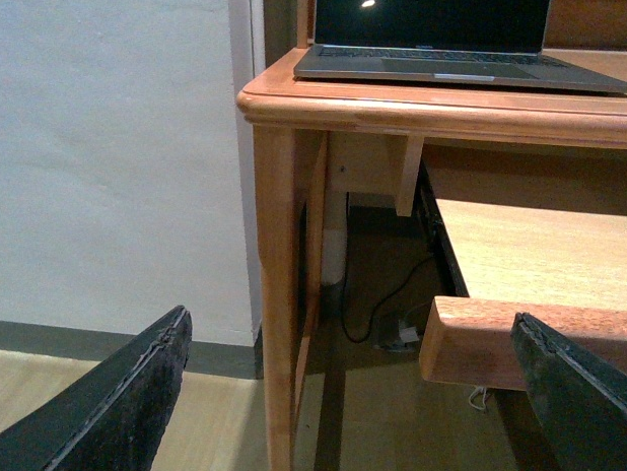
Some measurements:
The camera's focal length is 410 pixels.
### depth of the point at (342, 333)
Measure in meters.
The camera is 1.074 meters from the point at (342, 333).

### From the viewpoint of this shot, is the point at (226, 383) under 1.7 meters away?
Yes

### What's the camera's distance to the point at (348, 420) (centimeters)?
Somewhere near 86.5 centimeters.

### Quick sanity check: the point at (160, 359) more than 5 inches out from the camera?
No

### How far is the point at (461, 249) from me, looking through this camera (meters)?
About 0.277 meters.

